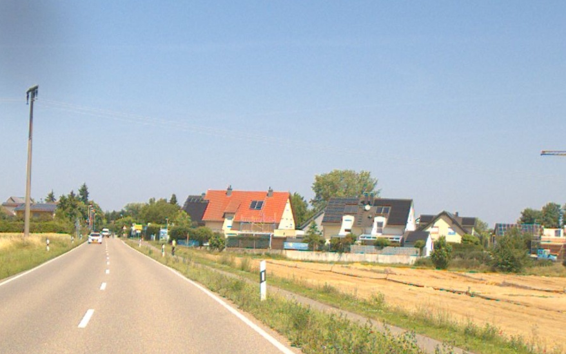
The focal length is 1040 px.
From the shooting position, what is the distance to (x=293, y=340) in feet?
51.4

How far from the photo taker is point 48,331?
1614 cm

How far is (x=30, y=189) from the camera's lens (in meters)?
78.0

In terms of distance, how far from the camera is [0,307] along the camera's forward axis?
21046 millimetres

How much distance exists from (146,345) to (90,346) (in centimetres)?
80

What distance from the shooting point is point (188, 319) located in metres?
19.2

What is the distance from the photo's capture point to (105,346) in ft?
46.7

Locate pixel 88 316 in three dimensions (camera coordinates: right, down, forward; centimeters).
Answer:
(-362, 247, 1912)

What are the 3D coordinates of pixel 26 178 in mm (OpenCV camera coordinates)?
(-19412, 67, 77846)

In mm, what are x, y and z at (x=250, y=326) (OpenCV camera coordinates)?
(-571, 2514, 18311)

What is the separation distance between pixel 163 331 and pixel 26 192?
2495 inches

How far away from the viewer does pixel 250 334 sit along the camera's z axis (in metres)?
16.6

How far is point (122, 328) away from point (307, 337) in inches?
146

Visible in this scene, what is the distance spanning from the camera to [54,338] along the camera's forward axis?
49.6 feet

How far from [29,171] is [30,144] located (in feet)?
6.52

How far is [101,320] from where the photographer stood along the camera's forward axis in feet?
60.6
